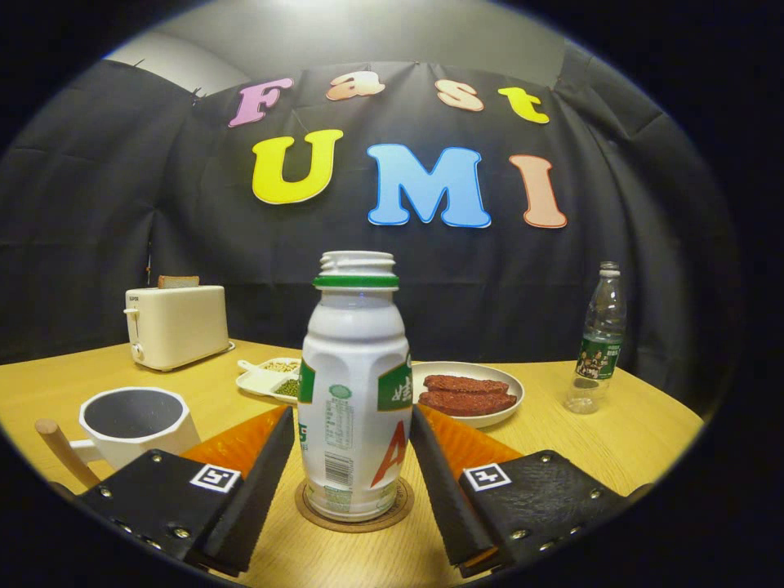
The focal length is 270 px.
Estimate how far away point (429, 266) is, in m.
0.64
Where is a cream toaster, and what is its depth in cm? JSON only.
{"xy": [177, 325], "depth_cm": 37.8}
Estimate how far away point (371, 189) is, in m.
0.64
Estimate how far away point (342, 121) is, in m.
0.62
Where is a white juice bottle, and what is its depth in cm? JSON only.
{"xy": [354, 392], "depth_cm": 9.9}
